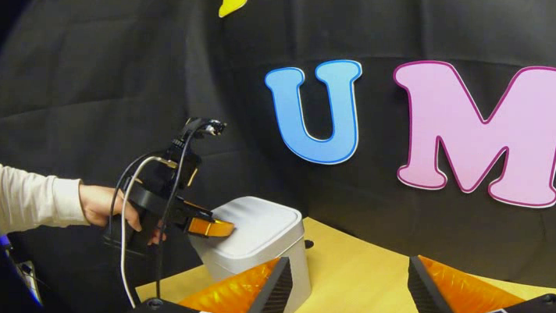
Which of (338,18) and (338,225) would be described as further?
(338,225)

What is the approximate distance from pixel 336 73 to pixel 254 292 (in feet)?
1.91

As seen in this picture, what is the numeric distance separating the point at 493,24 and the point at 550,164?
0.32m

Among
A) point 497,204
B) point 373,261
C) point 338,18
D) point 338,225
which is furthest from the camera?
point 338,225

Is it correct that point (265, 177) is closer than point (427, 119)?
No

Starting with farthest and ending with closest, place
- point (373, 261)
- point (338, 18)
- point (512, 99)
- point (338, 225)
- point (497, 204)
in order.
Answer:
point (338, 225), point (373, 261), point (338, 18), point (497, 204), point (512, 99)

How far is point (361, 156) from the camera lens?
0.62m

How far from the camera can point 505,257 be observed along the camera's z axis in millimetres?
364

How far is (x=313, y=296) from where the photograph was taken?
24.07 inches

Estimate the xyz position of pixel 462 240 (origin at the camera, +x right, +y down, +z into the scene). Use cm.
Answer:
(43.5, 24.3, 45.6)

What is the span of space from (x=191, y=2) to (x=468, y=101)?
49.78 inches

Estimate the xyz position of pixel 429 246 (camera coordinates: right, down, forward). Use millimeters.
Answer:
(394, 287, 549)

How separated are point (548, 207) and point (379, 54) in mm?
530

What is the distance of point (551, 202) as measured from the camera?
25.1 cm

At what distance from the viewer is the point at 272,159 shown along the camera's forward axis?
950 mm

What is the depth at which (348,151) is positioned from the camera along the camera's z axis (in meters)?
0.64

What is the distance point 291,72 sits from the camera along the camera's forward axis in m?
0.68

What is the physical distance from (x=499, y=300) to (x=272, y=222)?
472 mm

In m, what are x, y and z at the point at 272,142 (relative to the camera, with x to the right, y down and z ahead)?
(-0.019, -0.056, 0.899)

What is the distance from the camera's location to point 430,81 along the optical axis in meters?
0.40

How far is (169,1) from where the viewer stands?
3.059ft

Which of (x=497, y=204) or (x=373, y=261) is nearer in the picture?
(x=497, y=204)

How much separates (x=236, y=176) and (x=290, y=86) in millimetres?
487
